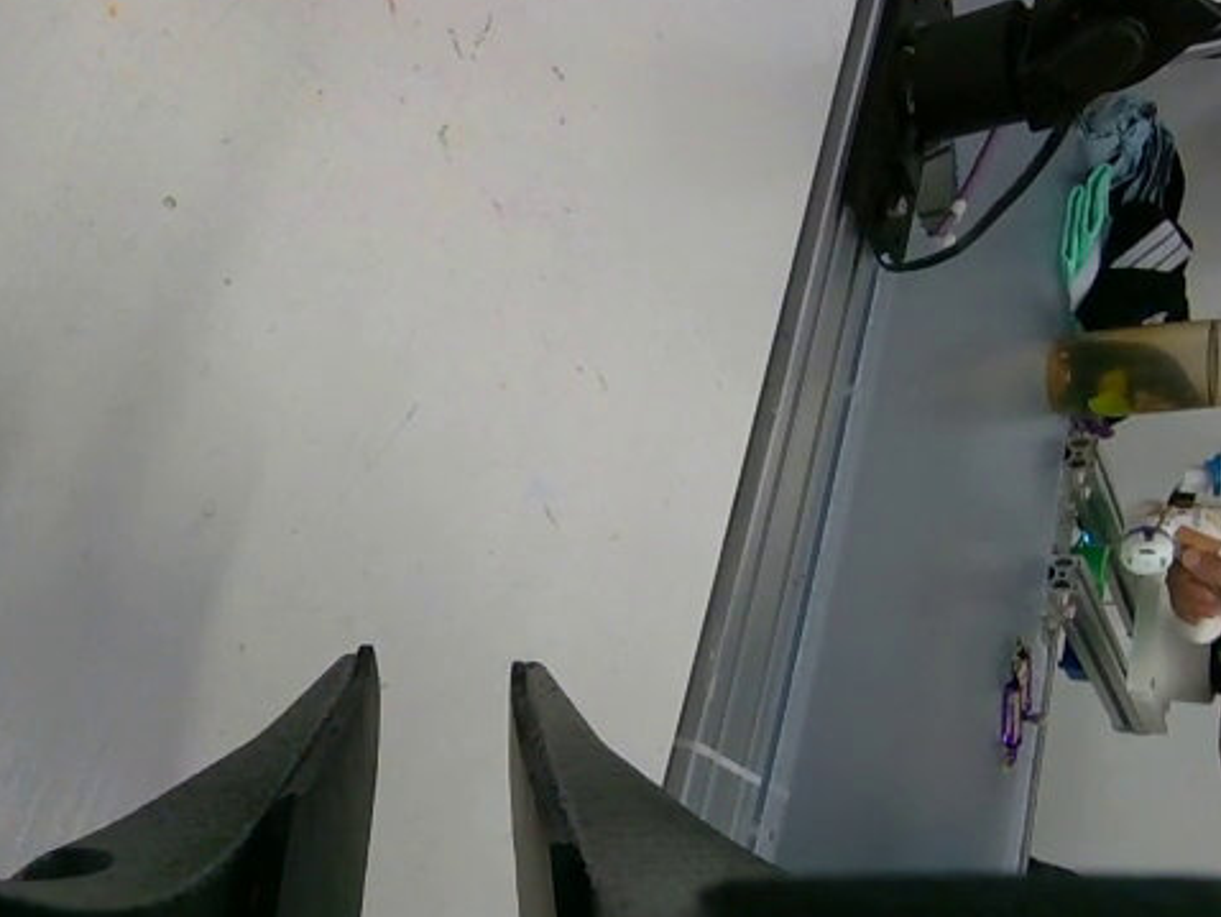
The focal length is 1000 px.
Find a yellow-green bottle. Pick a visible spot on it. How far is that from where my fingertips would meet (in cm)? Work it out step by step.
Where the fingertips would meet: pixel (441, 680), depth ≈ 14.9 cm
Yellow-green bottle: pixel (1196, 363), depth ≈ 79.4 cm
Ahead = object depth − fingertip depth = 79.4 − 14.9 = 64.5 cm
Right of the fingertips ≈ 58.0 cm
Down from the fingertips ≈ -17.6 cm
Distance = √(ahead² + right² + down²) = √(64.5² + 58.0² + (-17.6)²) = 88.5 cm
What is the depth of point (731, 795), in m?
0.45
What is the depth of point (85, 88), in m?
0.22
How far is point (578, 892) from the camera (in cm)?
6.7
